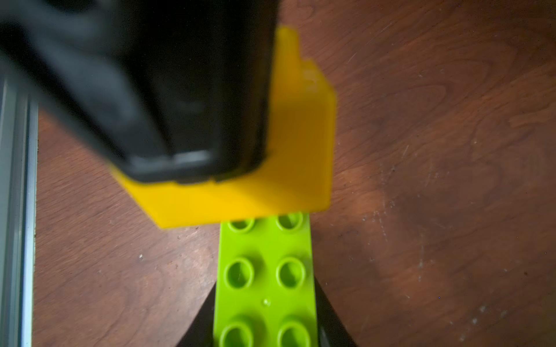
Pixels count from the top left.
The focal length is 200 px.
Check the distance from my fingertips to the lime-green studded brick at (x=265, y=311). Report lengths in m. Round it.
0.03 metres
